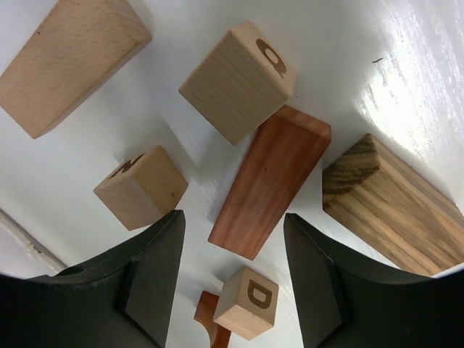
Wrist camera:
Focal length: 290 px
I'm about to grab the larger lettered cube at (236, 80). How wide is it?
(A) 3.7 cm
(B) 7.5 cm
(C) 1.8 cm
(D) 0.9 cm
A
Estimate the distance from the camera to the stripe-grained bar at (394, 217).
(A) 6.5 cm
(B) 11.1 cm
B
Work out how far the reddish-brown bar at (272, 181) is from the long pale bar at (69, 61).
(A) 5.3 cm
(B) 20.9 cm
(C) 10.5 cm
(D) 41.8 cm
C
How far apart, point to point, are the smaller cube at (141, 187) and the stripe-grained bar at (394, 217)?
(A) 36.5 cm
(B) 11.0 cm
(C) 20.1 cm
B
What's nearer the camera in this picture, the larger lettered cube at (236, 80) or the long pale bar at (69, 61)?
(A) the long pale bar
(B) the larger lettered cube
B
